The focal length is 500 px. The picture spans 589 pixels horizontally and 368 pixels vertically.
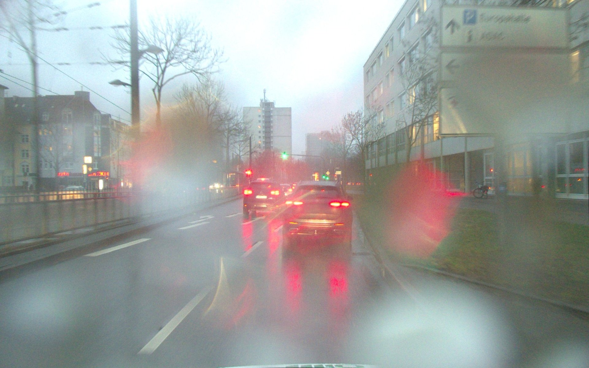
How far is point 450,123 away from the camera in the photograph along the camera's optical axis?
10.1 m

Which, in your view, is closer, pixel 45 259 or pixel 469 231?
pixel 45 259

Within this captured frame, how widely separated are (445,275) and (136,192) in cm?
1215

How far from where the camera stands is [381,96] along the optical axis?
1031cm

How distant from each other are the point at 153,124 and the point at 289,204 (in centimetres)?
1084

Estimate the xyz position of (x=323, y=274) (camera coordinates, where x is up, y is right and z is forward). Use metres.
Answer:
(-2.19, 0.58, 12.12)

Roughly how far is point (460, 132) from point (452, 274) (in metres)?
3.11

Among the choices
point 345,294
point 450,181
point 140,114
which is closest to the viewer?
point 345,294

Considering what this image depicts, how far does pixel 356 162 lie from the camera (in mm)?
12234

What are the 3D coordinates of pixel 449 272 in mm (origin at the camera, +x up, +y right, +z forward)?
(-1441, 2499, 8218)

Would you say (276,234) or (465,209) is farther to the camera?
(465,209)

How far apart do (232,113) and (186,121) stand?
354cm

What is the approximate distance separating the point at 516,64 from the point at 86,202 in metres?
10.6

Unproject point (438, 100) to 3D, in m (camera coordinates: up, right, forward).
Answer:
(1.89, 3.43, 12.23)

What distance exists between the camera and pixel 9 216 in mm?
9259

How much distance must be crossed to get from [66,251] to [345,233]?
6.22 m

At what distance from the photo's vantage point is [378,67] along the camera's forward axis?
10075mm

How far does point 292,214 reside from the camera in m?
12.3

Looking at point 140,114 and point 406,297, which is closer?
point 406,297

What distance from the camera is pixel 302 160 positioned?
12.3 m

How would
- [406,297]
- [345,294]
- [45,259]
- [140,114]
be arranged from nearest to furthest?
[45,259] < [406,297] < [345,294] < [140,114]

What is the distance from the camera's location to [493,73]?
9.95m

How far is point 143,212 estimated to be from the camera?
18029mm
